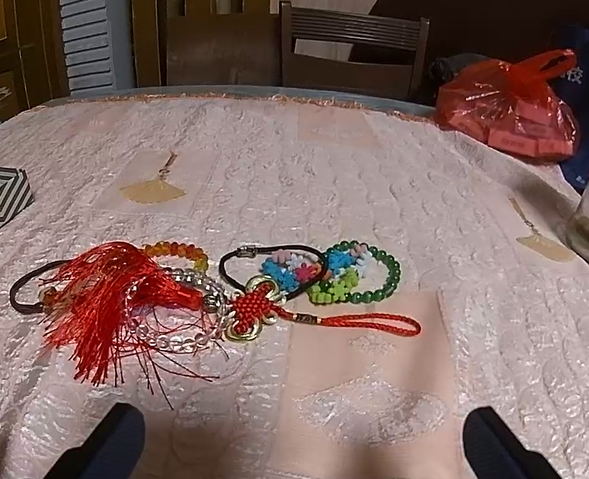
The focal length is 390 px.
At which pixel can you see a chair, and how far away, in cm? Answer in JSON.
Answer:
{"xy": [360, 29], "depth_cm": 89.8}

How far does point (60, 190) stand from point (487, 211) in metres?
0.445

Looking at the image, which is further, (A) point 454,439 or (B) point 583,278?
(B) point 583,278

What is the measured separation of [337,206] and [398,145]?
186 mm

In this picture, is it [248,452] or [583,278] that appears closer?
[248,452]

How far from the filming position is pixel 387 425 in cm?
17.2

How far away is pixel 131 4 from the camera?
37.90 inches

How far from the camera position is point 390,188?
14.75 inches

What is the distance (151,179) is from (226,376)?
0.247 metres

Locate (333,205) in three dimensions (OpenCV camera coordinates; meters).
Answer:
(0.034, -0.030, 0.340)

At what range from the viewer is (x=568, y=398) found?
181 mm

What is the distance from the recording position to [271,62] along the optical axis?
1003mm

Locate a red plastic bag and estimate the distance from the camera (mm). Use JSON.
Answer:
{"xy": [507, 107], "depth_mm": 475}

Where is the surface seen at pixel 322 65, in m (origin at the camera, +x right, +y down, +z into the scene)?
(0.071, -0.456, 0.934)

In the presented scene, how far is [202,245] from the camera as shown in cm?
28.3

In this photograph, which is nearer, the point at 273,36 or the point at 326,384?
the point at 326,384

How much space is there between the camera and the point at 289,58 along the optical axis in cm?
93.3

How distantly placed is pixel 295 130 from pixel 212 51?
711 millimetres

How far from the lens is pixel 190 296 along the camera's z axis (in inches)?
9.21
